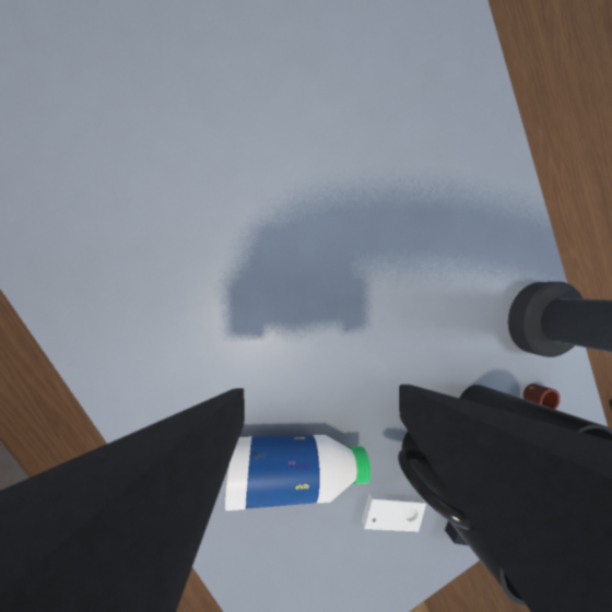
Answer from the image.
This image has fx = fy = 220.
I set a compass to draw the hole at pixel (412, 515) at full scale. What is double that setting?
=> 1.6 cm
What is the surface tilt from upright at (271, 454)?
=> 25°
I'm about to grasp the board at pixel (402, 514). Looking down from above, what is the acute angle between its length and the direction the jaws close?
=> 15°
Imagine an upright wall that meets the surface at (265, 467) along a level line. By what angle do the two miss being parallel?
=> 46°
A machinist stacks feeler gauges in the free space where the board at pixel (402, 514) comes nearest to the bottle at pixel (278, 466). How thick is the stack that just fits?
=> 5.2 cm
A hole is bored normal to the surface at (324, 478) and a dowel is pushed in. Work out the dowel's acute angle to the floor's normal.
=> 22°
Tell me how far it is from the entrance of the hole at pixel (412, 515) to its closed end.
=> 0.4 cm
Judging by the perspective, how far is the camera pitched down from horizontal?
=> 79°
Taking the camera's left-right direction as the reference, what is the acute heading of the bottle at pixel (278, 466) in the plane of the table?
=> 5°
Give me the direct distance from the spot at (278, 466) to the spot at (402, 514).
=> 18.3 cm
